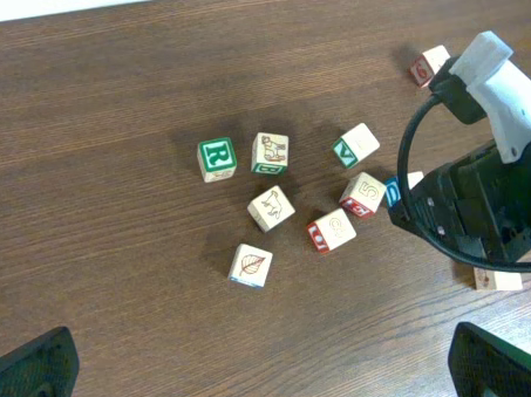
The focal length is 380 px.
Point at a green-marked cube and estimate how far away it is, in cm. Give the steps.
Position in the image: (216, 157)
Endpoints: (200, 163), (235, 155)
Apparent size = sqrt((235 - 200)**2 + (163 - 155)**2) = 36 px
Physical size ~ 3.3 cm
Depth = focal length * physical size / apparent size = 380 * 3.3 / 36 = 34.8 cm
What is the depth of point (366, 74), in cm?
43.8
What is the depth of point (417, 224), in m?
0.277
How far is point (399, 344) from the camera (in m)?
0.375
